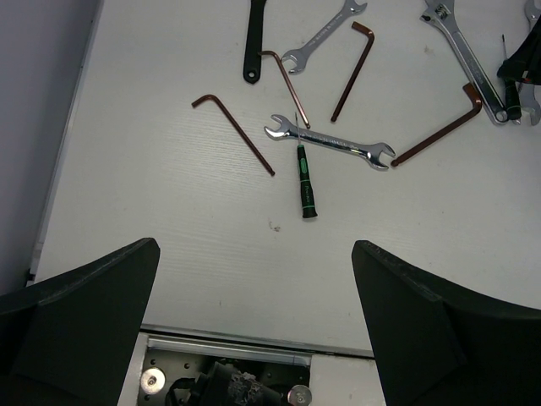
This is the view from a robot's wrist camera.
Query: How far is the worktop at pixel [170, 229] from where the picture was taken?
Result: 41.9 centimeters
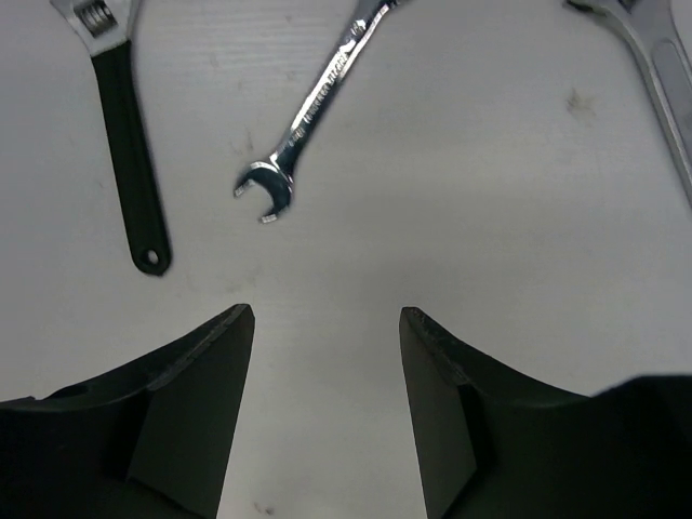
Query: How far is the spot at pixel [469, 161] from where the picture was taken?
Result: 25.1 centimeters
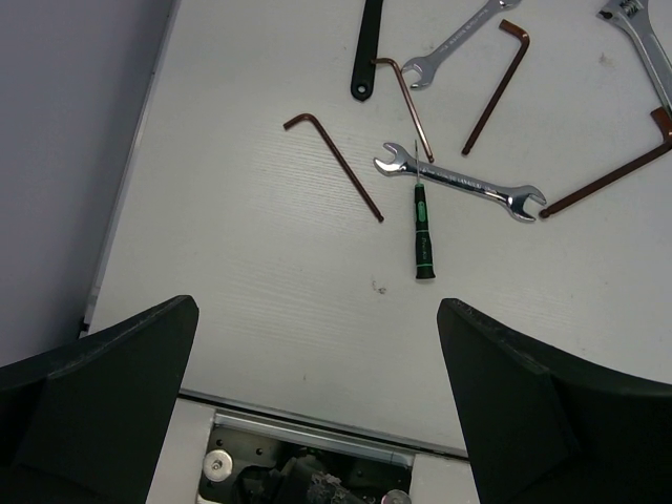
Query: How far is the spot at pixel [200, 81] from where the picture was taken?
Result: 44.5 centimeters
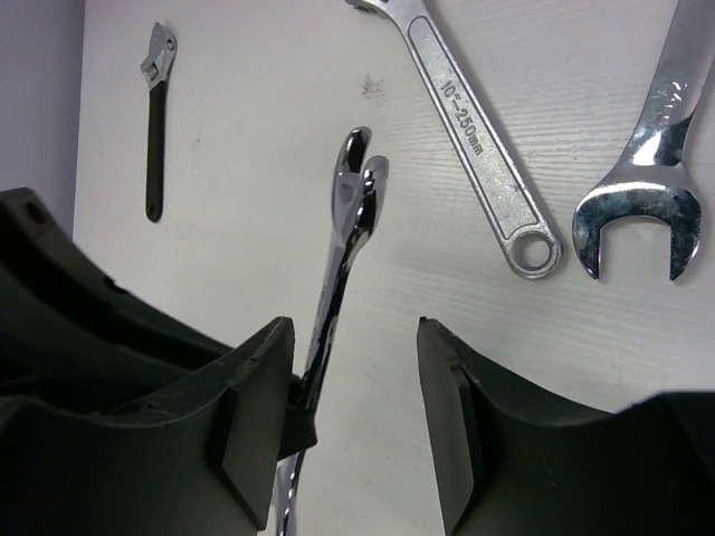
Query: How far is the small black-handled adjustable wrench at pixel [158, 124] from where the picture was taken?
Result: 42.8 centimeters
